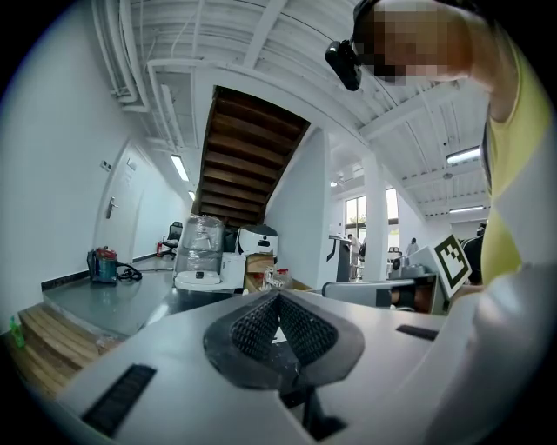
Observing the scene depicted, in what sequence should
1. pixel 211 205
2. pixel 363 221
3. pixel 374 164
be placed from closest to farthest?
pixel 374 164 < pixel 211 205 < pixel 363 221

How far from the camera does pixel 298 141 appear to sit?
5.590ft

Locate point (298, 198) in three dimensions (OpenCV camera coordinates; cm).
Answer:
(26.9, -35.0, 176.3)

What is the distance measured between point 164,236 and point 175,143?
3.05 meters

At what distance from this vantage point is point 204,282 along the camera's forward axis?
1.05 meters

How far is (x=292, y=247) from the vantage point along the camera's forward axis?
5.477 ft

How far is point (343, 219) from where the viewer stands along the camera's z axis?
6.96 metres

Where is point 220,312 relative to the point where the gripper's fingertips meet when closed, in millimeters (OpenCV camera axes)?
(-46, 5, -36)

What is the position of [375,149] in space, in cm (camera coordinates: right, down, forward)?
(153.7, -119.3, 163.3)

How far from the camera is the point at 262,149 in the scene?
180.7 centimetres

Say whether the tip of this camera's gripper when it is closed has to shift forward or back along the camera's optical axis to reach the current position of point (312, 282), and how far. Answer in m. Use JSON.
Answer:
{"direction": "forward", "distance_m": 1.130}

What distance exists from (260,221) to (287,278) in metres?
1.68

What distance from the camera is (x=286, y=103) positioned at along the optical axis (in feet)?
3.82

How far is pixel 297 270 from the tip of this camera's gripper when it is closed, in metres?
1.50

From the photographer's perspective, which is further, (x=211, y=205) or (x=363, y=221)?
(x=363, y=221)

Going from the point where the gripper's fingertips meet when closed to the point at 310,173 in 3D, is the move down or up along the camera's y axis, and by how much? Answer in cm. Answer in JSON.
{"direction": "up", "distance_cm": 70.2}

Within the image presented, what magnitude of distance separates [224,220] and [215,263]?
4.074ft

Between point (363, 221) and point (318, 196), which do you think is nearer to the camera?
point (318, 196)

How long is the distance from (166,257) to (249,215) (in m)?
3.33

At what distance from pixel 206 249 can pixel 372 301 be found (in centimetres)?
170.3

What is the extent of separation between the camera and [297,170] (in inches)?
75.19

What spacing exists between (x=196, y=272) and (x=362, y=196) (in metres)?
7.85

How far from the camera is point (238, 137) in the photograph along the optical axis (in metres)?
1.64

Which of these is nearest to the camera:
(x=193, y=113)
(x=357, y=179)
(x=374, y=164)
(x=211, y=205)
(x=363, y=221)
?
(x=193, y=113)

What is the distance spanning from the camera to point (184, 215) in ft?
14.74

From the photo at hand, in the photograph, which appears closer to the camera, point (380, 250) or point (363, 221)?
point (380, 250)

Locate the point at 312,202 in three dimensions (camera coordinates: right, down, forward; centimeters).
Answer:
(39.2, -25.2, 145.6)
